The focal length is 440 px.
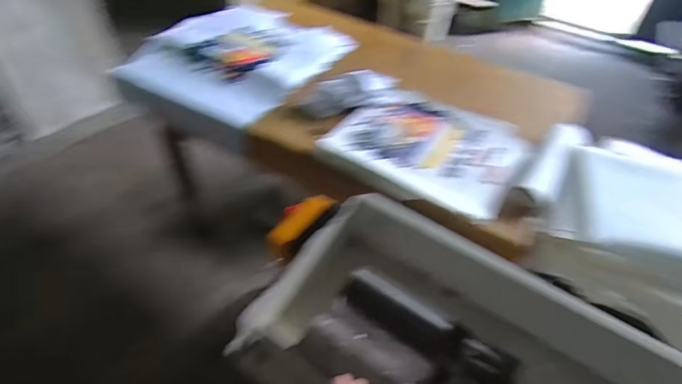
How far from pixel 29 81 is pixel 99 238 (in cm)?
76.4

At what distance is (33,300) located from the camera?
201.8cm

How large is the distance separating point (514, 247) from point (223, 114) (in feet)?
2.578

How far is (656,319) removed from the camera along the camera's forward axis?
30.38 inches

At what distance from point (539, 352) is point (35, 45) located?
7.385 ft

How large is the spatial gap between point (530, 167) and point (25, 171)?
2160 millimetres

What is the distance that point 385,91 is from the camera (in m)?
1.210

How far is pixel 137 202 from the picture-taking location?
2079 millimetres

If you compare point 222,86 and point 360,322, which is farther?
point 360,322

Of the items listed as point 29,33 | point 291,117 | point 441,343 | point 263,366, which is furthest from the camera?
point 29,33

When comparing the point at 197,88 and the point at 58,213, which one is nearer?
the point at 197,88

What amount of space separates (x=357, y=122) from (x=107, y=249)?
1502 millimetres

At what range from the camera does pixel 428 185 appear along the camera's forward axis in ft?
3.170

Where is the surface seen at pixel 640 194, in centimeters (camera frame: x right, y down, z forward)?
(64.5, 0.5, 93.8)

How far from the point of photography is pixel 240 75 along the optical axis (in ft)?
4.157

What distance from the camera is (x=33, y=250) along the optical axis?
2016 millimetres

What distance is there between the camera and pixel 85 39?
2.099 meters

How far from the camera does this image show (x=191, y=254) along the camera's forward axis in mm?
1931

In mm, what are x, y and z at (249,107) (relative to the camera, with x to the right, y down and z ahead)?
(-248, -228, 1176)

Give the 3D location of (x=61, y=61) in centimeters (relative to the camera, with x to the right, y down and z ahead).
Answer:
(-130.9, -61.0, 204.1)

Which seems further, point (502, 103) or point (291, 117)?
point (502, 103)

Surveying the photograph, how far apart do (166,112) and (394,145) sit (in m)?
0.860

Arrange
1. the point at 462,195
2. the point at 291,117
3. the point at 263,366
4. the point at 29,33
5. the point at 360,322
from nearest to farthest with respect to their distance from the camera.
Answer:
the point at 263,366 < the point at 462,195 < the point at 291,117 < the point at 360,322 < the point at 29,33
